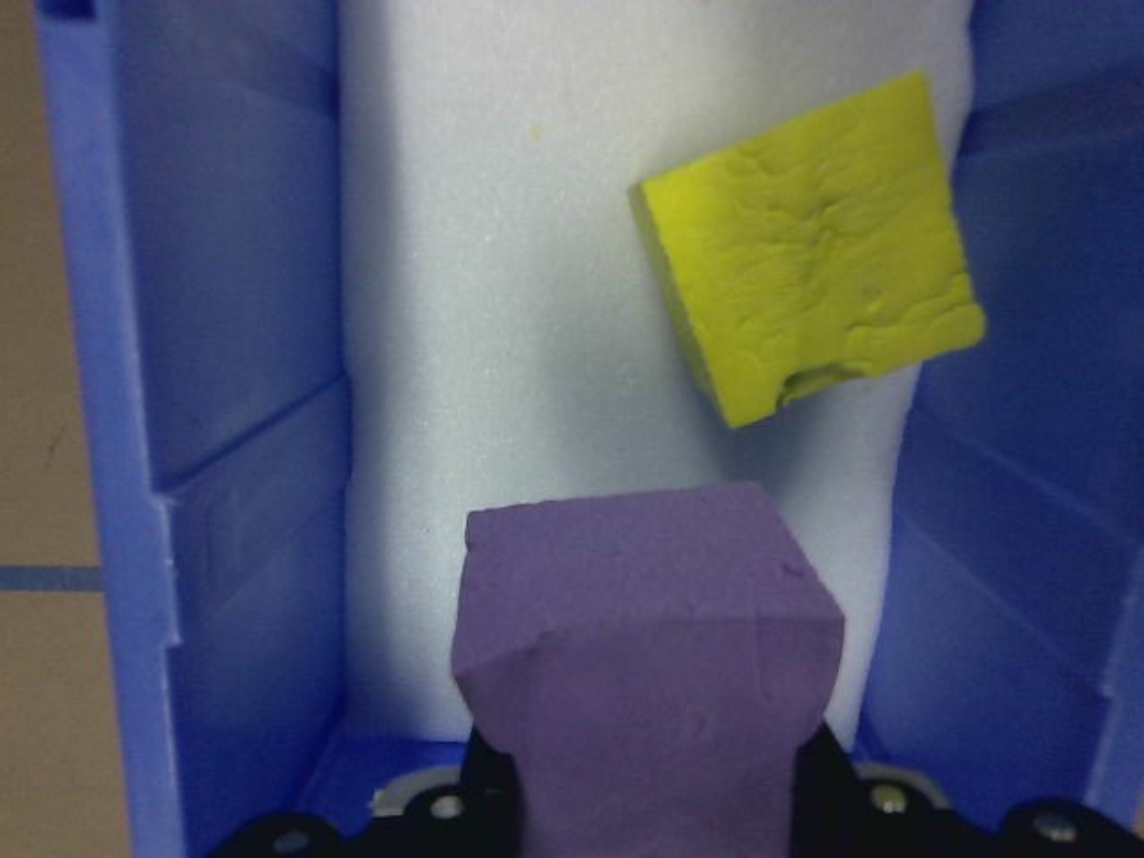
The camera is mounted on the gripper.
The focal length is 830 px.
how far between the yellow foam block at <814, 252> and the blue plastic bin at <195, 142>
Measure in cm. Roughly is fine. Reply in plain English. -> The yellow foam block at <814, 252> and the blue plastic bin at <195, 142> are 12 cm apart.
